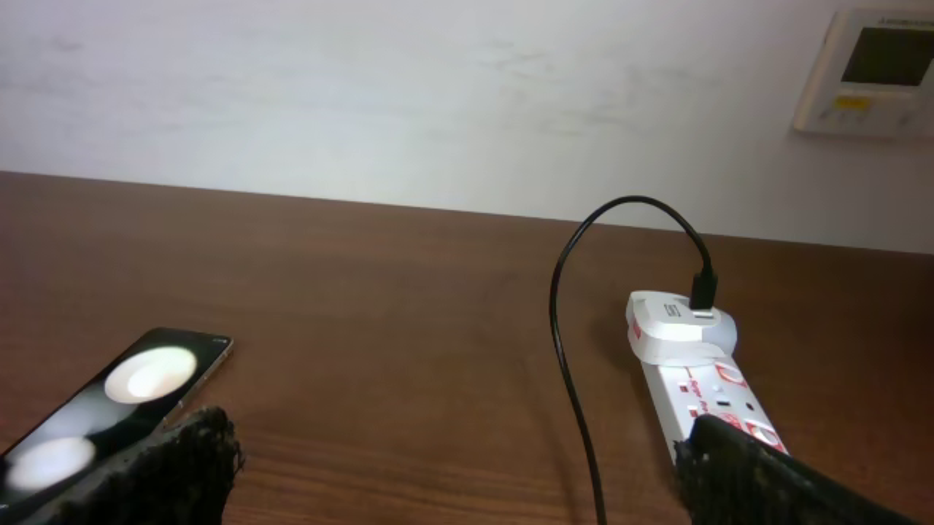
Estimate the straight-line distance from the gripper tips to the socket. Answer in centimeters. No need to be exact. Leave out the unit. 28
